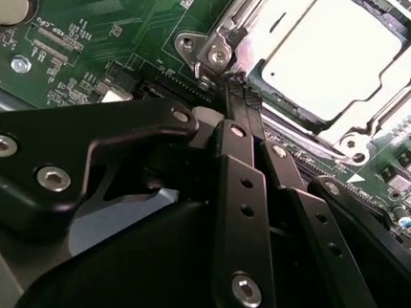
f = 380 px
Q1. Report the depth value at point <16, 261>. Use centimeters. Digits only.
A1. 7

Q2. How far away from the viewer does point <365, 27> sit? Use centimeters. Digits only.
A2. 13

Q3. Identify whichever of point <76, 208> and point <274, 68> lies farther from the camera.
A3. point <274, 68>

